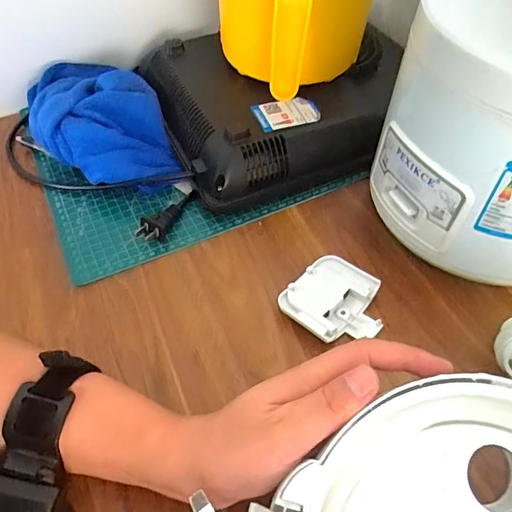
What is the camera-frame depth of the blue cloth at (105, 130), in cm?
50.4
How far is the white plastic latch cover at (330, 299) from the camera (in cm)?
38.9
